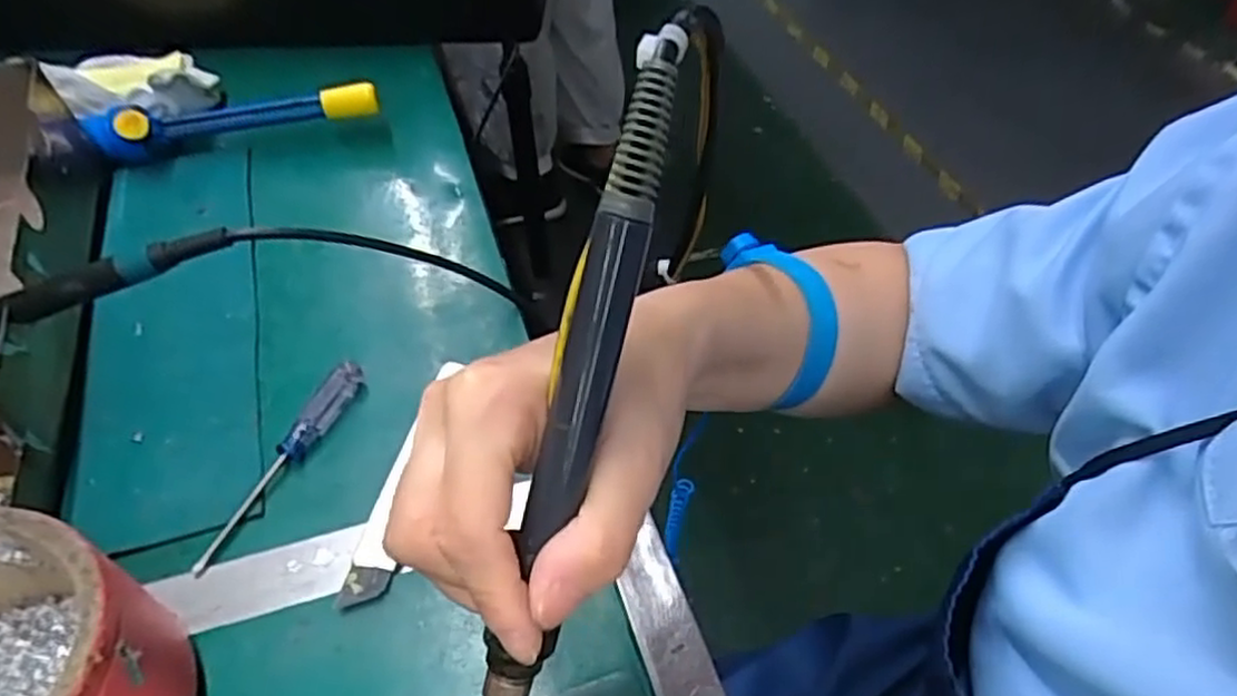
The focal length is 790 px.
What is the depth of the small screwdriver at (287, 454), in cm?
35.8
